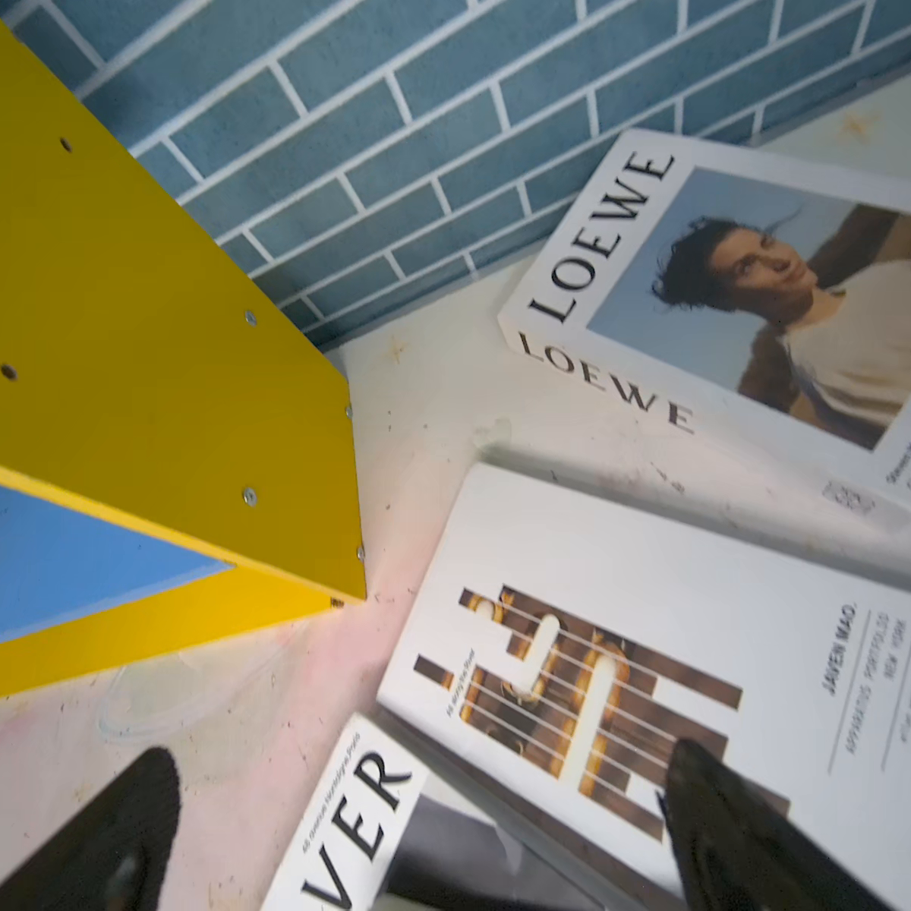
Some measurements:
If some code reports x(the brown-bar book at 617,632) > x(the LOEWE book at 775,307) for this photo, which way across the image, left or right, does its x-axis run?
Left.
On the horizontal interval spanning the centers of the LOEWE book at 775,307 and the brown-bar book at 617,632, which end, left or right, is the brown-bar book at 617,632 at?
Left.
After applying np.flipud to the image, which would appear lower, the LOEWE book at 775,307 or the brown-bar book at 617,632?
The LOEWE book.
